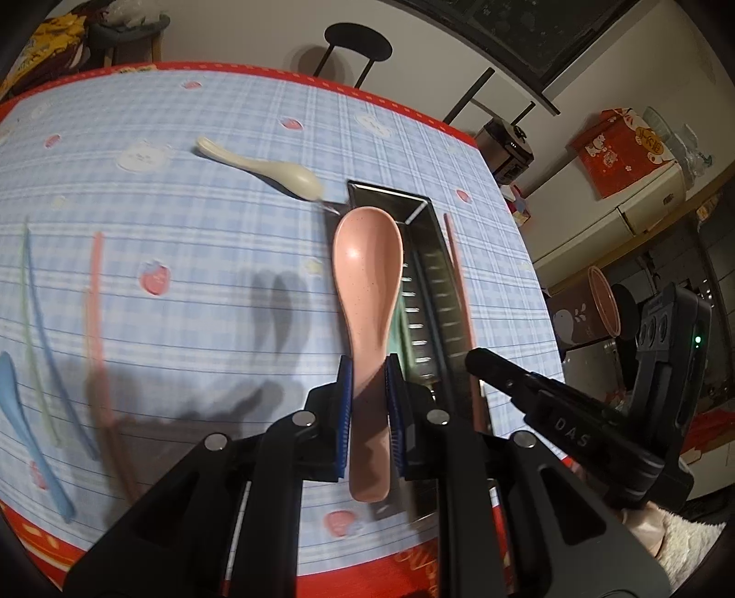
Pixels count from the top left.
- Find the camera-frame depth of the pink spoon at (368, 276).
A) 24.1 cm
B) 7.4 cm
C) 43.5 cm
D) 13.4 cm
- D
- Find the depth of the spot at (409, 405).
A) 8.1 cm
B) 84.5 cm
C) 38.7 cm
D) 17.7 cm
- A
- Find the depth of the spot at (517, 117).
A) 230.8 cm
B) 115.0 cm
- B
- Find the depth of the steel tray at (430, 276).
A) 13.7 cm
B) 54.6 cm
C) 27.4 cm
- C
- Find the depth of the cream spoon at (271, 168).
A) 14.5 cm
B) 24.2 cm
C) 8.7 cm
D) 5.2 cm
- B
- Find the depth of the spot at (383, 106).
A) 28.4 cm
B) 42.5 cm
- B
